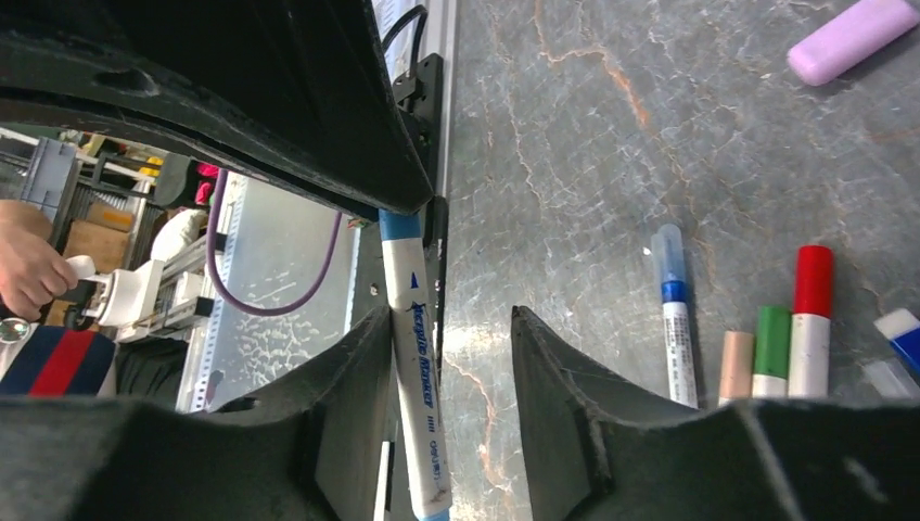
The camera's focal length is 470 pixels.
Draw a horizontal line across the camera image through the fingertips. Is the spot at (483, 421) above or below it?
The spot at (483, 421) appears below the fingertips in the camera image.
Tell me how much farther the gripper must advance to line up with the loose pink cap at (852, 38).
12.2cm ahead.
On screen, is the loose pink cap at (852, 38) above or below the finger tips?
The loose pink cap at (852, 38) appears above the finger tips in the photo.
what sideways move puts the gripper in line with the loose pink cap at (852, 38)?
17.3cm to the right.
